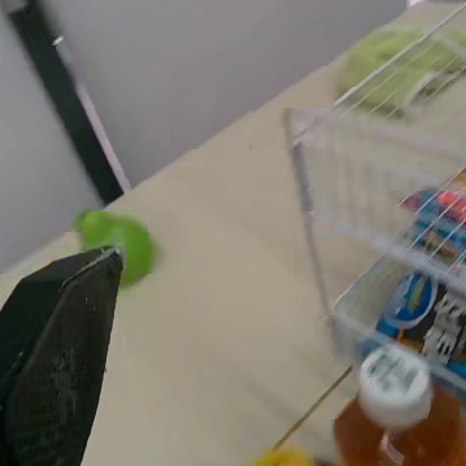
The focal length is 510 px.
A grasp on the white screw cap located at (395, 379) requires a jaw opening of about 3 cm.
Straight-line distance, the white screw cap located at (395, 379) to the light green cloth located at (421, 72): 52 cm.
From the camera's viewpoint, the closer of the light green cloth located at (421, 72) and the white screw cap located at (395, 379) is the white screw cap.
